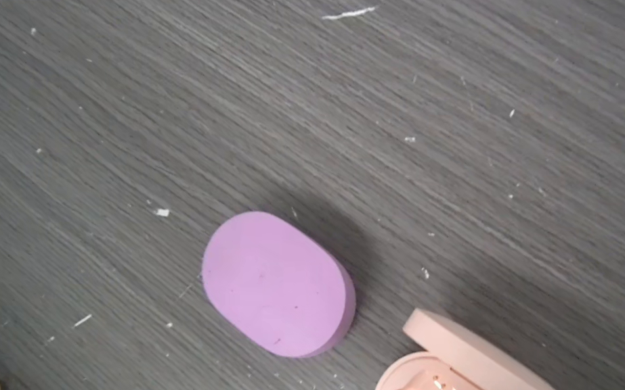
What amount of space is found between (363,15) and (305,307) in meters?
0.126

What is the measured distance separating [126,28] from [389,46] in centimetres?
12.8

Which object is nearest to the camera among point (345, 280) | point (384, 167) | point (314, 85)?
point (345, 280)

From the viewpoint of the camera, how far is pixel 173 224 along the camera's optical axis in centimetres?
22.0

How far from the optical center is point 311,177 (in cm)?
20.4

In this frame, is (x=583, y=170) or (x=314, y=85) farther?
(x=314, y=85)

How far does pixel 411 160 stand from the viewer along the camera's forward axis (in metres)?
0.191

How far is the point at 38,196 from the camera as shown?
0.248 m

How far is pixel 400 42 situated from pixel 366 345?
0.122m

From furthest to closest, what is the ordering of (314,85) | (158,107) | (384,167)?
1. (158,107)
2. (314,85)
3. (384,167)

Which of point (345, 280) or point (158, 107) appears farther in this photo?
point (158, 107)

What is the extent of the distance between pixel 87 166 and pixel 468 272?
0.181m

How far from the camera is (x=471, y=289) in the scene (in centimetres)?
16.8

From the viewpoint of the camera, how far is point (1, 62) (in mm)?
276

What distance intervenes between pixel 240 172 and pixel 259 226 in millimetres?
44

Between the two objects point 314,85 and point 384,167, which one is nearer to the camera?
point 384,167

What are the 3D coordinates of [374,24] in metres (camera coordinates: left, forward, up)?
(-0.029, 0.213, 0.068)

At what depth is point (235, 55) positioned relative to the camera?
0.232 meters

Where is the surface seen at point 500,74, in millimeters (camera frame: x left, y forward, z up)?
(-78, 188, 47)

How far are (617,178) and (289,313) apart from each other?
0.134 m

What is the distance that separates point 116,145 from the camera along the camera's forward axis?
0.241m

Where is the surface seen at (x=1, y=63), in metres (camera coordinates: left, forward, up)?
(0.147, 0.276, 0.057)

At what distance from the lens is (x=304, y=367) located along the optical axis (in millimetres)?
182
